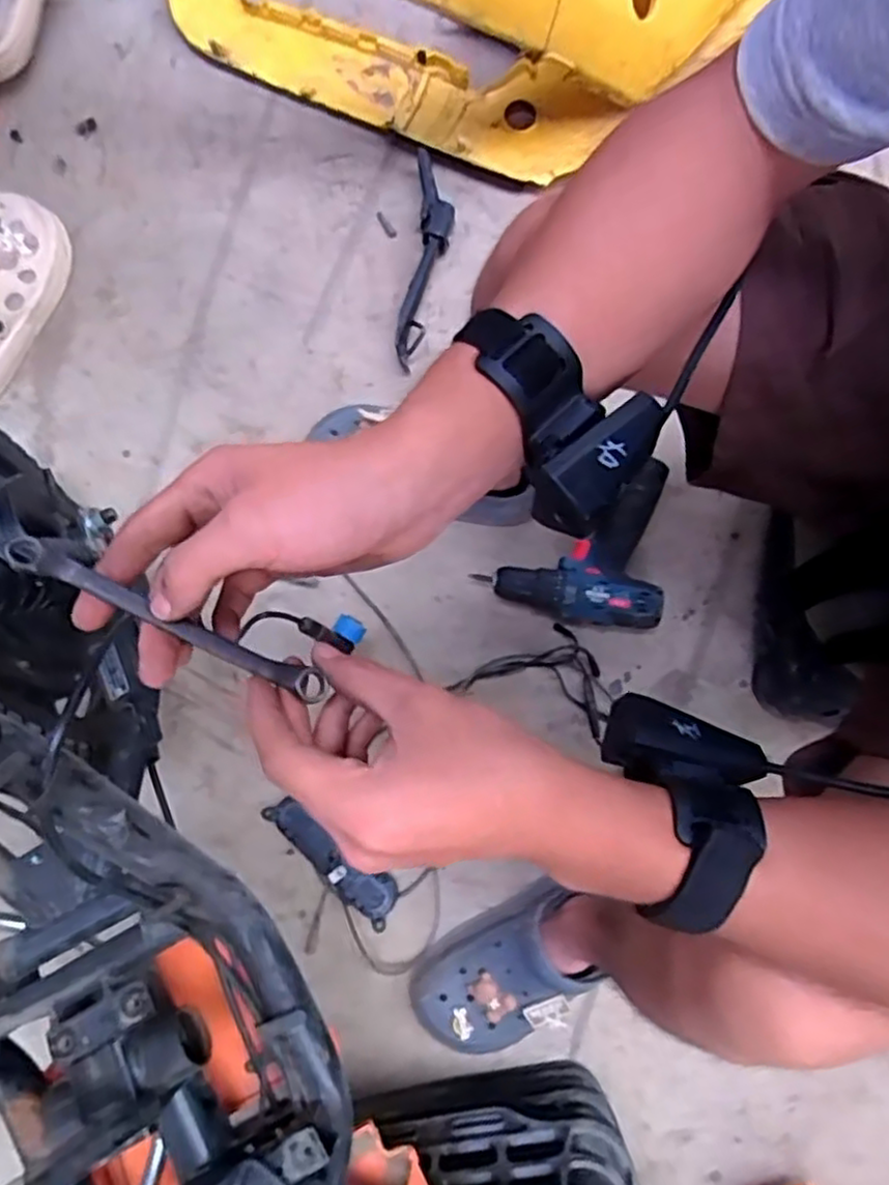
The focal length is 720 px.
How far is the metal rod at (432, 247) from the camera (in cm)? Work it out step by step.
Opposite edges: (431, 159), (405, 373)
Real size ≈ 26.1 cm
Size in the image = √((431 - 405)² + (373 - 159)²) = 216 px
Depth = focal length · real size / size in the image = 720 · 26.1 / 216 = 87.0 cm
